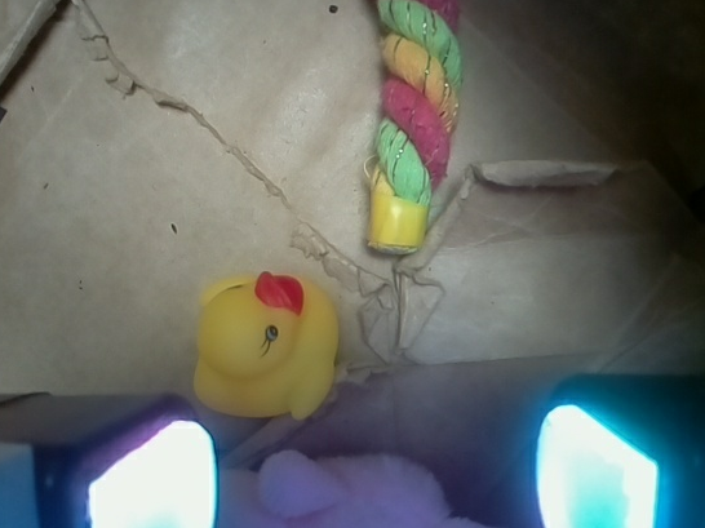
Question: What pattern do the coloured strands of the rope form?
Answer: A spiral twist

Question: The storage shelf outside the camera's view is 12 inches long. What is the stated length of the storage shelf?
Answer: 12 inches

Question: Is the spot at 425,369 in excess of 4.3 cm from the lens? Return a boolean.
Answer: true

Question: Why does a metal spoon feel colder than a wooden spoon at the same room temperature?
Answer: Metal conducts heat away from the hand more quickly than wood does.

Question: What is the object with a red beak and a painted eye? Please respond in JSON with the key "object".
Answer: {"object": "toy duck"}

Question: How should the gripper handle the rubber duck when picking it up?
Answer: It should close gently around the body of the duck so as not to squash it.

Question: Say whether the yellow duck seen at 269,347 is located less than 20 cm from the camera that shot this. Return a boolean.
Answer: true

